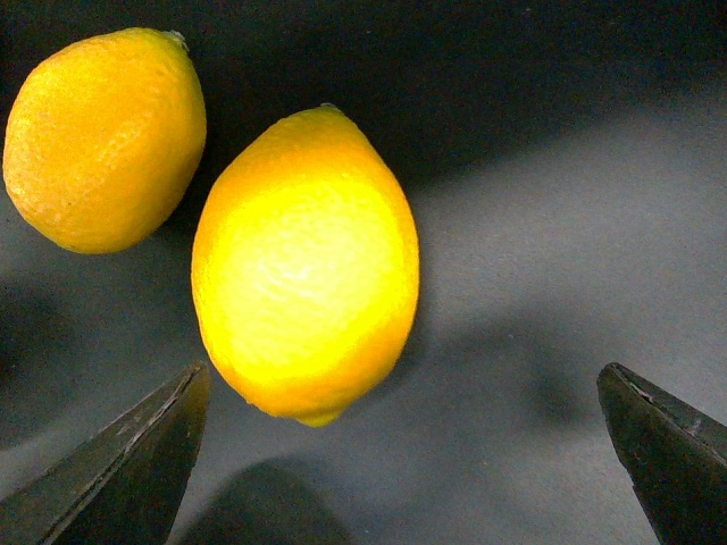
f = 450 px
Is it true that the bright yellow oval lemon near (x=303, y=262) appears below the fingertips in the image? no
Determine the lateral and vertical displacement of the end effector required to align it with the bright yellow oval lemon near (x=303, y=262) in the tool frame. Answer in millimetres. 22mm to the left, 21mm up
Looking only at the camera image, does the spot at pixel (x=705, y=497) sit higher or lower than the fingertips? lower
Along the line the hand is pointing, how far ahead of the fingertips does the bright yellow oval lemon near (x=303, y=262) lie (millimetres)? 16mm
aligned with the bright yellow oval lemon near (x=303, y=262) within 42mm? yes
